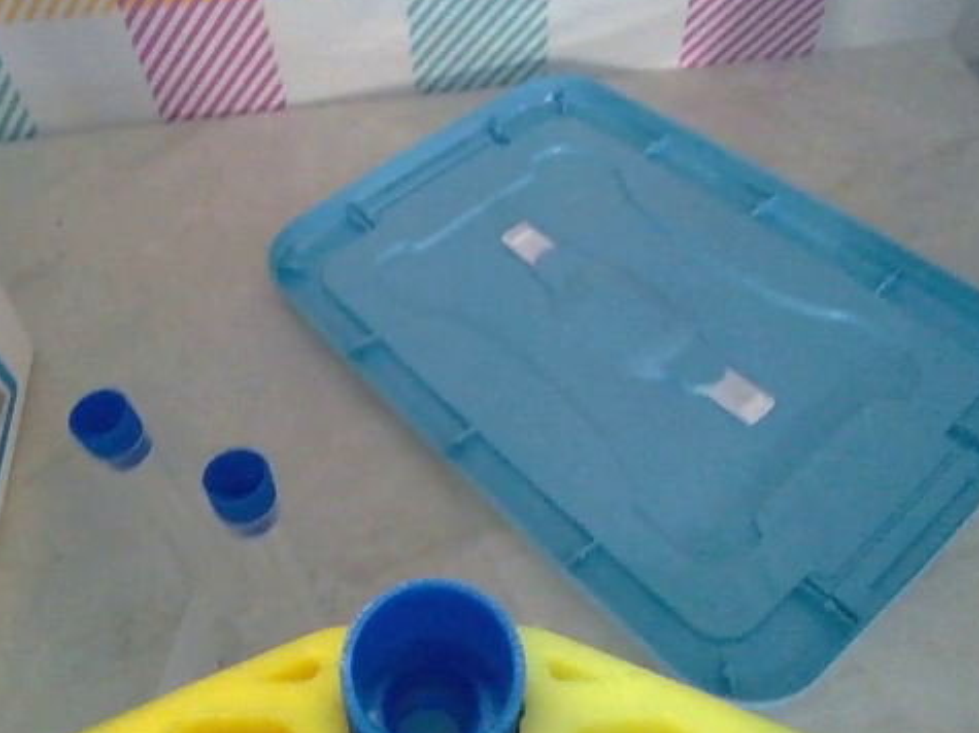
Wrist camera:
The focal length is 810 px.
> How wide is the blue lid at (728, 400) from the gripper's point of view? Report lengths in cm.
Around 33.7 centimeters, I'd say.
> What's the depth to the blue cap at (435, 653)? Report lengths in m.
The depth is 0.079 meters.
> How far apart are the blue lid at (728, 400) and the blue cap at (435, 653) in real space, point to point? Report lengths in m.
Around 0.322 meters.
